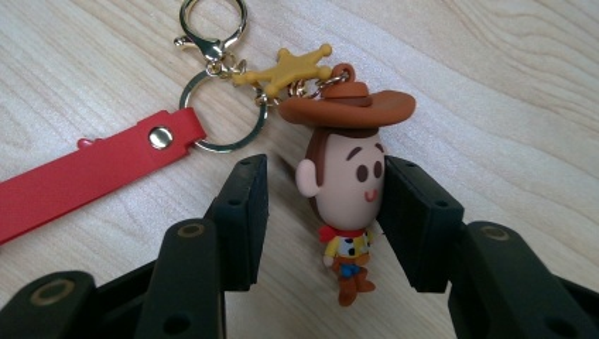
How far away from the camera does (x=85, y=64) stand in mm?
105

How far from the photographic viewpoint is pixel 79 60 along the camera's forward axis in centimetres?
10.5

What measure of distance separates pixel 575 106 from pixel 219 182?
14.4 centimetres

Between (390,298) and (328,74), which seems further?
(390,298)

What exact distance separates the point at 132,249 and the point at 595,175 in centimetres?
18.2

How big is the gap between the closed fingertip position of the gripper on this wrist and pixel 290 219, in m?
0.015

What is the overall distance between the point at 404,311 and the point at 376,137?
7.2 cm

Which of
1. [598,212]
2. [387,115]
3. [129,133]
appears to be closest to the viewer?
[387,115]

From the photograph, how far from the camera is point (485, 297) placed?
2.23 inches

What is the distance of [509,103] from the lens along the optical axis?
12.0 cm

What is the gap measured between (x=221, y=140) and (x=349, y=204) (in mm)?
53

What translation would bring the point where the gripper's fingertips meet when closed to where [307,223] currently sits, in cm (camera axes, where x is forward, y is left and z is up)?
(0.1, 0.6, -1.1)

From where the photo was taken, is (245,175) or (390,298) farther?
(390,298)

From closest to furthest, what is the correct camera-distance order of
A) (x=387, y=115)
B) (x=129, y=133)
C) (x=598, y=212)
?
(x=387, y=115), (x=129, y=133), (x=598, y=212)

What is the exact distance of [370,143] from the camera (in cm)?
8.5

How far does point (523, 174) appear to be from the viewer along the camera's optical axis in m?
0.121

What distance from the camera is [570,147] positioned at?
123 mm

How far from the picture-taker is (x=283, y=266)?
0.368 feet

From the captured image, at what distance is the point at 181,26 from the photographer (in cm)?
10.7

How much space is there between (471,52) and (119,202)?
0.467 ft

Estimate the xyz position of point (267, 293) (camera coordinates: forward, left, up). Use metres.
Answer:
(0.112, 0.011, -0.045)

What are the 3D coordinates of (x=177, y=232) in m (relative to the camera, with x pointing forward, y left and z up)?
(0.068, 0.027, -0.014)

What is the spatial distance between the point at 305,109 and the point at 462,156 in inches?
2.91

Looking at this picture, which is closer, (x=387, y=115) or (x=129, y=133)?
(x=387, y=115)

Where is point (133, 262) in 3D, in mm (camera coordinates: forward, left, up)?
(107, 58, -32)

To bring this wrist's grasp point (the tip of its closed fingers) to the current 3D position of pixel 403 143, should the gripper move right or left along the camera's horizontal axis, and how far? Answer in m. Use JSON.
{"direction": "right", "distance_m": 0.031}

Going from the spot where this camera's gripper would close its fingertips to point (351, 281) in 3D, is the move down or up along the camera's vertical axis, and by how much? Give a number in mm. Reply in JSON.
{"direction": "down", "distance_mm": 29}
